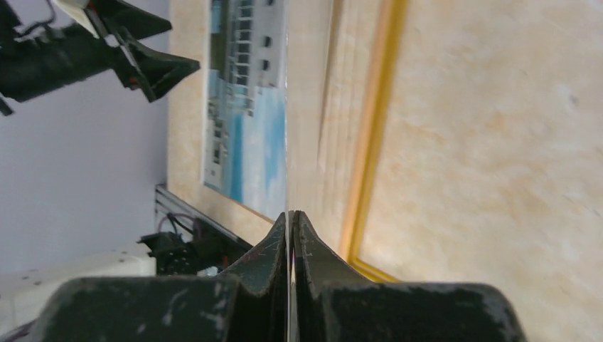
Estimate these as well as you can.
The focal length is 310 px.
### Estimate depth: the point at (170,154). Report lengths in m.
0.752 metres.

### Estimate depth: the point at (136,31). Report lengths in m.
0.425 metres.

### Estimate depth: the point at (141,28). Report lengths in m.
0.424 metres.

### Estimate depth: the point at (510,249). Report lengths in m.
0.293 metres.

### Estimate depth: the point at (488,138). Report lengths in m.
0.295 metres.

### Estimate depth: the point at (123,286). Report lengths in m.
0.033 metres.

